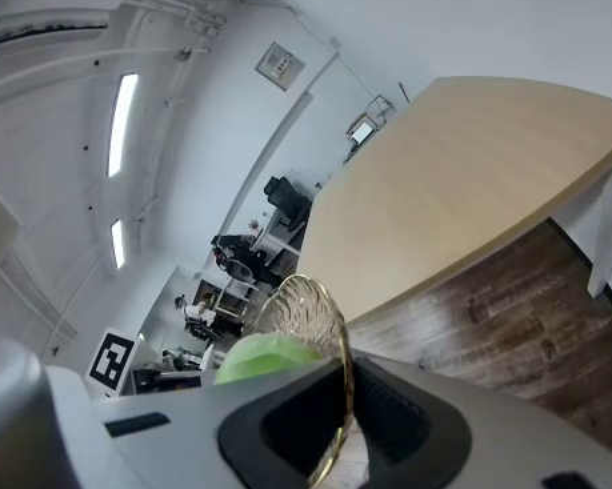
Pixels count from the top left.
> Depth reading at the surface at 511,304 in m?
Approximately 0.57 meters
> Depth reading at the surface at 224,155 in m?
Approximately 3.35 meters
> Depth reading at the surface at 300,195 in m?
Approximately 3.30 meters
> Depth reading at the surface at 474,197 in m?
Approximately 0.27 meters
